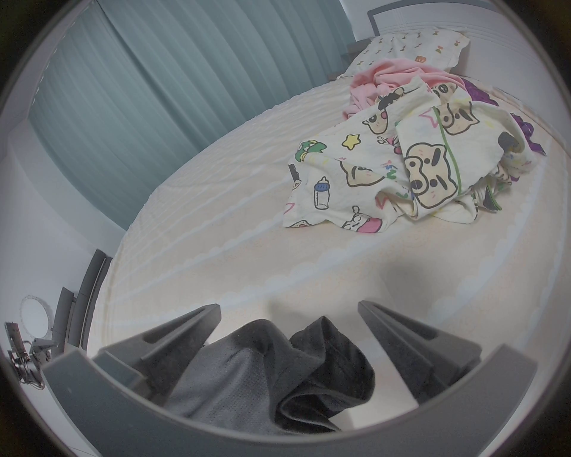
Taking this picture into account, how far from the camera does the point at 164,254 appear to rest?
27.6 centimetres

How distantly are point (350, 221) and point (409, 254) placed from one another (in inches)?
2.32

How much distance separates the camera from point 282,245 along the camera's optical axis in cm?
16.3

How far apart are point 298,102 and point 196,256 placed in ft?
2.473

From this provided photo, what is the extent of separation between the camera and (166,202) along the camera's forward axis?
0.532 m

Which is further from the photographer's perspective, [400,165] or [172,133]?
[172,133]

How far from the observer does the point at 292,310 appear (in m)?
0.120

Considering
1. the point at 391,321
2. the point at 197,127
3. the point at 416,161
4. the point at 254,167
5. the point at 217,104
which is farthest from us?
the point at 197,127

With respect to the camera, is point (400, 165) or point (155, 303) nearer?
point (400, 165)

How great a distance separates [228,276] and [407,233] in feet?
0.620

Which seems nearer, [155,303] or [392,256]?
[392,256]

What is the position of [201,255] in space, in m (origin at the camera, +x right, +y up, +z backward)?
(-0.127, -0.040, -0.216)

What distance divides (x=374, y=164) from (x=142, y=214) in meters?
1.140

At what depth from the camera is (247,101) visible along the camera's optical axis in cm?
98.6

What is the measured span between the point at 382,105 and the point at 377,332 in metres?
0.204

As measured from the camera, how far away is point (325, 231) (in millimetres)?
150

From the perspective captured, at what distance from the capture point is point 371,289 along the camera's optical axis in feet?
0.338

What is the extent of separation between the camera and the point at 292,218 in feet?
0.567

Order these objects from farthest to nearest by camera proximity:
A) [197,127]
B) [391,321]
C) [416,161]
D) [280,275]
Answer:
[197,127]
[280,275]
[416,161]
[391,321]

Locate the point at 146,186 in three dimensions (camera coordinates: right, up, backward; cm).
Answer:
(-150.5, 45.7, -129.1)

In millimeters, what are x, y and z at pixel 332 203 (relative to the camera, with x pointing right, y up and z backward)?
(47, 25, -147)

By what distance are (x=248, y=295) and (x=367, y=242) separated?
0.123 metres

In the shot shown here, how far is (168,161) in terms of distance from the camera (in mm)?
1183
